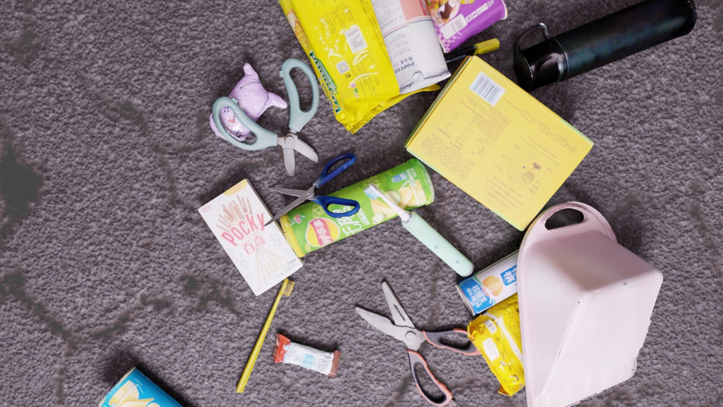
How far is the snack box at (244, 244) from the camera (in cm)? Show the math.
Edges: (221, 193), (281, 281)
Actual span parallel to the image plane ~ 15.8 cm
Span in pixels = sqrt((281 - 221)**2 + (281 - 193)**2) = 107 px
Focal length ~ 520 px
Depth = focal length * actual span / span in pixels = 520 * 15.8 / 107 = 76.8 cm
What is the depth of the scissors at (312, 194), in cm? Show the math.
Edges: (268, 221), (358, 211)
Actual span parallel to the image plane ~ 12.9 cm
Span in pixels = sqrt((358 - 268)**2 + (221 - 211)**2) = 91 px
Depth = focal length * actual span / span in pixels = 520 * 12.9 / 91 = 73.7 cm
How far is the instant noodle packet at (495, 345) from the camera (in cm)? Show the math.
Edges: (503, 299), (511, 396)
Actual span parallel to the image plane ~ 14.5 cm
Span in pixels = sqrt((511 - 503)**2 + (396 - 299)**2) = 97 px
Depth = focal length * actual span / span in pixels = 520 * 14.5 / 97 = 77.7 cm
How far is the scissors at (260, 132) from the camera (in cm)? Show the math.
Edges: (290, 59), (290, 176)
Actual span parallel to the image plane ~ 16.7 cm
Span in pixels = 176 - 59 = 117 px
Depth = focal length * actual span / span in pixels = 520 * 16.7 / 117 = 74.2 cm
